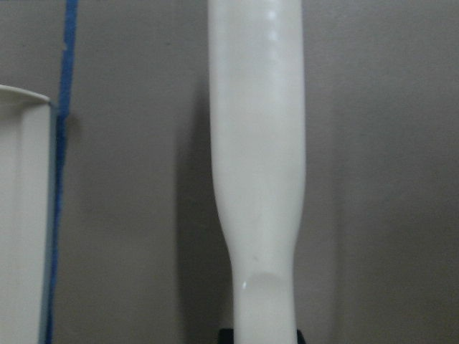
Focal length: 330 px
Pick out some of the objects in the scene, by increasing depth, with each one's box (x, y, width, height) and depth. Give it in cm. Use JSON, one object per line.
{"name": "white tray", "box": [0, 85, 55, 259], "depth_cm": 26.6}
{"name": "blue tape", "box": [45, 0, 33, 344], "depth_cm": 27.0}

